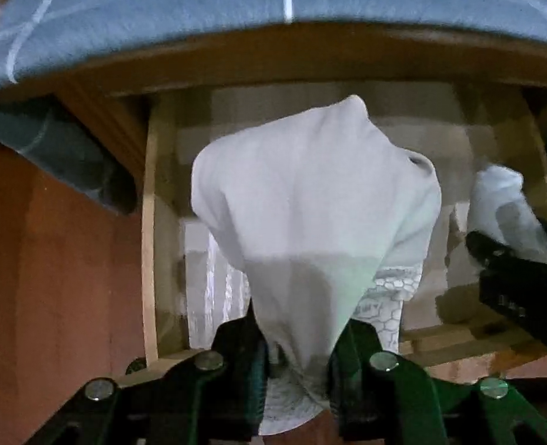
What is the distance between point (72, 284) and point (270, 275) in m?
0.63

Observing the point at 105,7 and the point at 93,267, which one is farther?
the point at 93,267

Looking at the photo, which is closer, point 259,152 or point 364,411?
point 364,411

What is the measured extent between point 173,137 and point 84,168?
0.09m

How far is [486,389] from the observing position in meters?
0.07

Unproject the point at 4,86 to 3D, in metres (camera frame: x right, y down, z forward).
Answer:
(-0.130, -0.060, 0.128)

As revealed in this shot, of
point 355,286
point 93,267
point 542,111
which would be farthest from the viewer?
point 93,267

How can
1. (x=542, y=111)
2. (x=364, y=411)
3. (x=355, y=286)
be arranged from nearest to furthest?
1. (x=364, y=411)
2. (x=355, y=286)
3. (x=542, y=111)

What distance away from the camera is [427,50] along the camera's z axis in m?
0.15

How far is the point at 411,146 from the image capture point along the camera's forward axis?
0.35 m

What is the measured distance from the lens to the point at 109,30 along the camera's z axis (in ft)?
0.39

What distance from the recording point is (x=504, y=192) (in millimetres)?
227

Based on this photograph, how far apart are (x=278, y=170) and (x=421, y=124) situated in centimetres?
32.1

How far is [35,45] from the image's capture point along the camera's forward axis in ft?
0.40

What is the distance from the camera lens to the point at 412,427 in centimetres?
6.0

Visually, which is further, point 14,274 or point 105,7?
point 14,274

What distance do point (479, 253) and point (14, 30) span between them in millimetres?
314

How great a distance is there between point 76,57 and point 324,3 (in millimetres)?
101

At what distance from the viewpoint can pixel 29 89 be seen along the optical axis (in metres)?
0.15

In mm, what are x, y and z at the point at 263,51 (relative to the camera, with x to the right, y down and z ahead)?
(-5, -74, 145)

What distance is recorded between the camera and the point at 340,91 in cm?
36.7

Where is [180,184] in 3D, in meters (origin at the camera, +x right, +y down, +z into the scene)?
(-0.091, -0.036, 0.344)

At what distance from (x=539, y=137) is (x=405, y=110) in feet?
0.49
